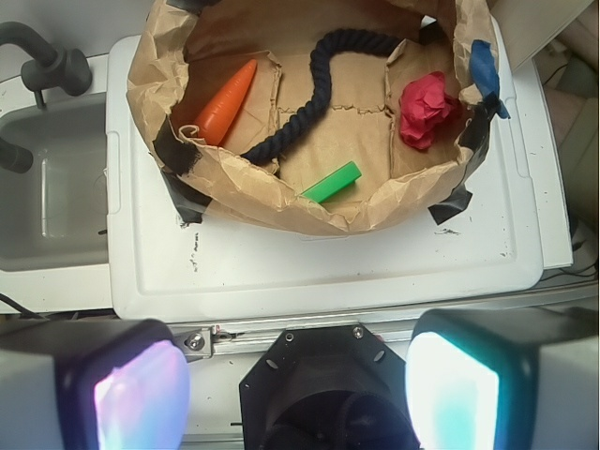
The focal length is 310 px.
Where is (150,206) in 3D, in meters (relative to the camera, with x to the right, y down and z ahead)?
(-0.131, -0.022, 0.298)

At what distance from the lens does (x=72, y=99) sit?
12.67 inches

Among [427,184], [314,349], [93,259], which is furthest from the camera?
[93,259]

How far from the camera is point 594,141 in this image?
32.3 cm

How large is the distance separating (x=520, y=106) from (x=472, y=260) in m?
0.166

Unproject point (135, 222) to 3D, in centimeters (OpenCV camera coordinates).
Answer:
(-14.5, -0.7, 29.7)

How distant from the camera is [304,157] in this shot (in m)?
0.287

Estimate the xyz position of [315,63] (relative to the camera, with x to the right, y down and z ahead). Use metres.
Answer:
(0.029, -0.157, 0.287)

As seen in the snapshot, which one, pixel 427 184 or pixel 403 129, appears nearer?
pixel 427 184

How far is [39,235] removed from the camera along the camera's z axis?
1.106 feet

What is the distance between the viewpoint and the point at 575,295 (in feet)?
0.913

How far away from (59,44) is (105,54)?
0.047m

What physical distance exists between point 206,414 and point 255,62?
33.6cm

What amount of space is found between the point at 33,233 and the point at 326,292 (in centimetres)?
33.5

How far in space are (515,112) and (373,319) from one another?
9.81 inches

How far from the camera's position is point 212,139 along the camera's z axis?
0.278 meters

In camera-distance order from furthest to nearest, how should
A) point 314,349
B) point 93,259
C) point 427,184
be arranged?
point 93,259 > point 314,349 > point 427,184

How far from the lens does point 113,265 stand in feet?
0.961

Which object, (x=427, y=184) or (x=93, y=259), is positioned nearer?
(x=427, y=184)

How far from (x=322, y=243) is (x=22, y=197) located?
34.8cm

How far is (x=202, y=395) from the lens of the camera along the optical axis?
0.923ft

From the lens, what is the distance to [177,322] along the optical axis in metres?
0.286
